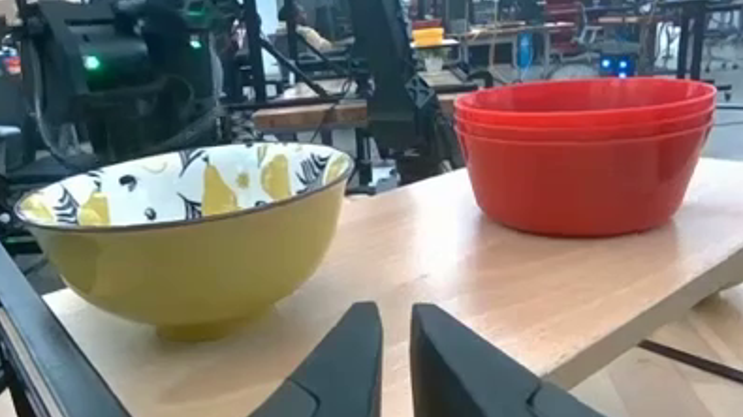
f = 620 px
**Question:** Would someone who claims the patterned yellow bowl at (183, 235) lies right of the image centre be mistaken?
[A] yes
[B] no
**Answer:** A

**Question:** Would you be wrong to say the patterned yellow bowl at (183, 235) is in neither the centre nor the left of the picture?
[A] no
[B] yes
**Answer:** B

